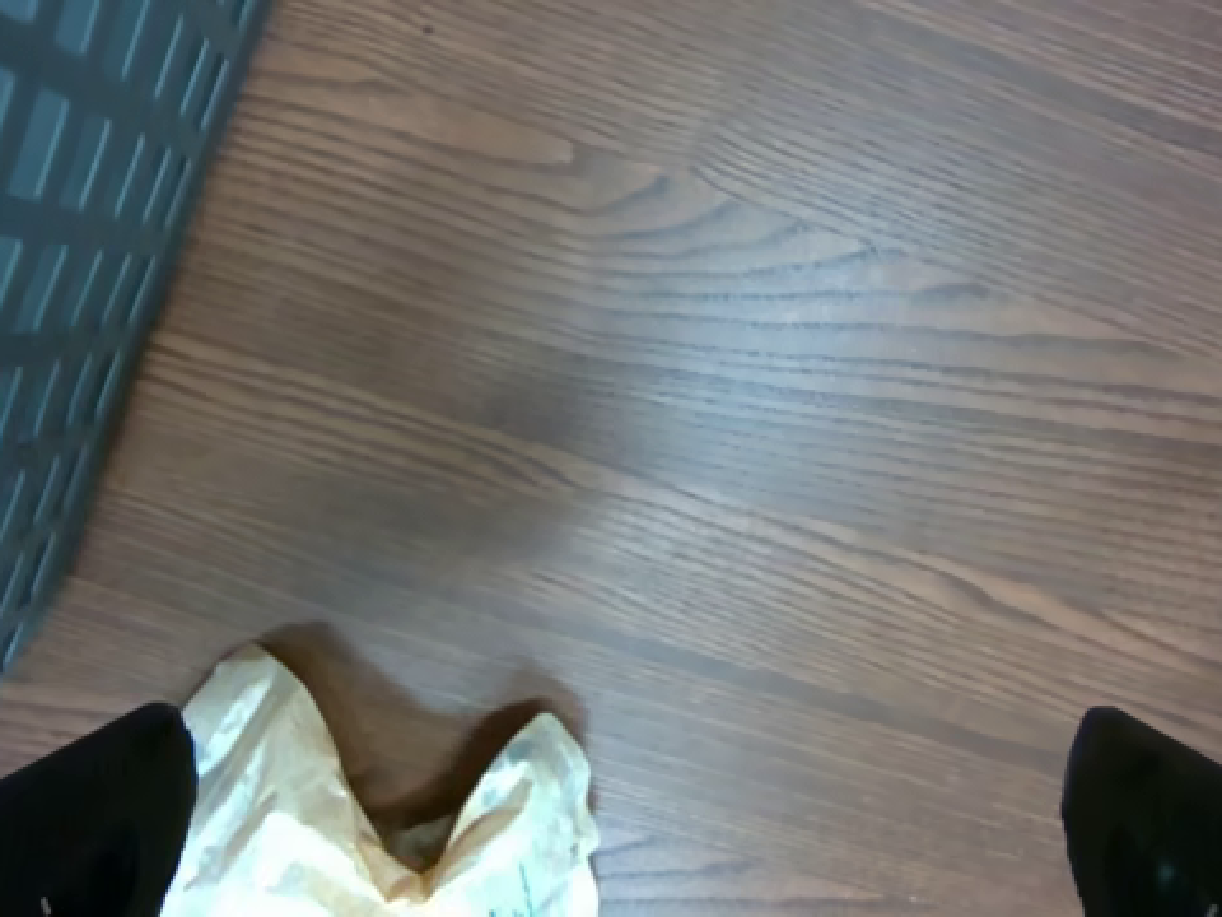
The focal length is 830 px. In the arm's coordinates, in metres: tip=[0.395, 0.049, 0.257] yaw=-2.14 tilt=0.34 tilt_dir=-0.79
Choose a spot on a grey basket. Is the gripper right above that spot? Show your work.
Grey basket: at (11, 118)
Where the gripper would land: (570, 463)
Gap right in the picture ≈ -0.128 m
Gap up in the picture ≈ 0.098 m
Picture right, in the arm's axes = (cos(yaw), sin(yaw)) = (cos(-2.14), sin(-2.14)) = (-0.539, -0.842)
Picture up, in the arm's axes = (-sin(yaw), cos(yaw)) = (0.842, -0.539)
Move = gap right · picture right + gap up · picture up = -0.128 · (-0.539, -0.842) + 0.098 · (0.842, -0.539) = (0.152, 0.055) m
Goal = tip + move = (0.395, 0.049) + (0.152, 0.055) = (0.547, 0.104) m
Distance to move = √(0.152² + 0.055²) = 0.162 m
Lined up (within 0.02 m)? 0.162 ≥ 0.02, so no
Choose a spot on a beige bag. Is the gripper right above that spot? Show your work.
Beige bag: at (288, 857)
Where the gripper would land: (570, 463)
Gap right in the picture ≈ -0.107 m
Gap up in the picture ≈ -0.142 m
Picture right, in the arm's axes = (cos(yaw), sin(yaw)) = (cos(-2.14), sin(-2.14)) = (-0.539, -0.842)
Picture up, in the arm's axes = (-sin(yaw), cos(yaw)) = (0.842, -0.539)
Move = gap right · picture right + gap up · picture up = -0.107 · (-0.539, -0.842) + (-0.142) · (0.842, -0.539) = (-0.062, 0.167) m
Goal = tip + move = (0.395, 0.049) + (-0.062, 0.167) = (0.333, 0.216) m
Distance to move = √((-0.062)² + 0.167²) = 0.178 m
Lined up (within 0.02 m)? 0.178 ≥ 0.02, so no
